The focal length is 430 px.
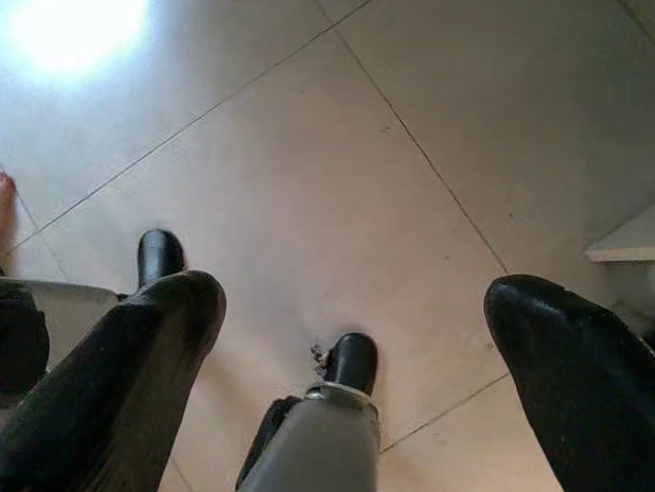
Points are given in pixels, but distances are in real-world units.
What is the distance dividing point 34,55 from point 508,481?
99.7 cm

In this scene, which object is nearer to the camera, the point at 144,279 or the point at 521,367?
the point at 521,367

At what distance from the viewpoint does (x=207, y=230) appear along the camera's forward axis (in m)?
0.668

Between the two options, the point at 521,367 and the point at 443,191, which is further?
the point at 443,191

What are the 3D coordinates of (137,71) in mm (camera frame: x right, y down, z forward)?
(-307, -281, 686)

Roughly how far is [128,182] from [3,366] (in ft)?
1.472

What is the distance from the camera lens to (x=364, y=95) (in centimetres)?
65.8

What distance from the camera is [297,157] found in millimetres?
661

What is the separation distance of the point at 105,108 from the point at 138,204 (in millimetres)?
167

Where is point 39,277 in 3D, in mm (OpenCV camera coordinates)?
(-468, 51, 694)

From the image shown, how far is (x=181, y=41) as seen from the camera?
68.1 centimetres

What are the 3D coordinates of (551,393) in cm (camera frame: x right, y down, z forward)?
(4.1, 2.7, 7.8)

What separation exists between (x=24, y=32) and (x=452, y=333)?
839 mm

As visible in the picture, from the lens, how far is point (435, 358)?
63.7 centimetres

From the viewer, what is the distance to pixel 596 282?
63.7 cm

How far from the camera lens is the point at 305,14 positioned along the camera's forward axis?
2.189ft

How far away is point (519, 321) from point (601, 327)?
0.77 inches

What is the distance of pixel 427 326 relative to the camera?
0.638 m

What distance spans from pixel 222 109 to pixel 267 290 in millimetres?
291

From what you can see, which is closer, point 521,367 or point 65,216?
point 521,367

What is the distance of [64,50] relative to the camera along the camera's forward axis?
0.698 metres
